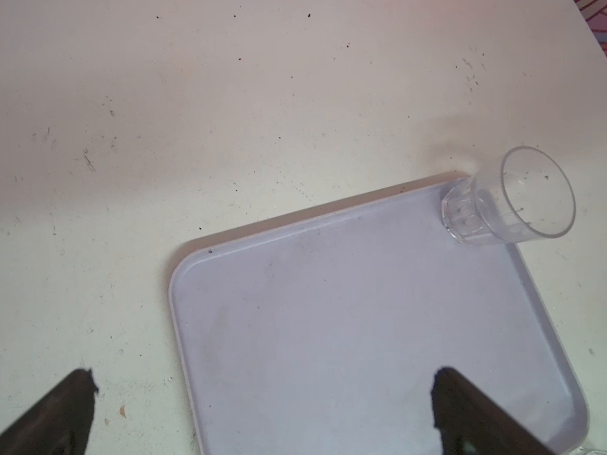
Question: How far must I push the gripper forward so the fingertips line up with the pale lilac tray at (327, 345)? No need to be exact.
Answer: about 165 mm

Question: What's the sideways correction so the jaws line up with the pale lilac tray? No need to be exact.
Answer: right 62 mm

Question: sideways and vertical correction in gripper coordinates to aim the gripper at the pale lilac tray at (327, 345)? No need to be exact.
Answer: right 62 mm, down 173 mm

